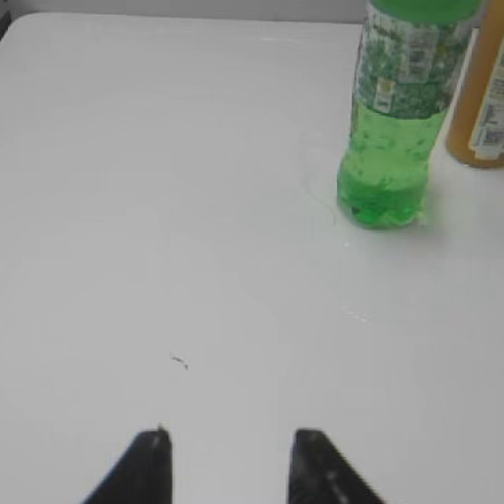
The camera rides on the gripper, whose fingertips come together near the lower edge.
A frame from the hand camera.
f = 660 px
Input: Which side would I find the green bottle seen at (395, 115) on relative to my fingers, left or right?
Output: Right.
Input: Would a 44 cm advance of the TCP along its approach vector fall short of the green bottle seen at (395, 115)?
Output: No.
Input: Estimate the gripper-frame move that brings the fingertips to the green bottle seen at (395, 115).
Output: 10.0 cm right; 4.0 cm up; 30.2 cm forward.
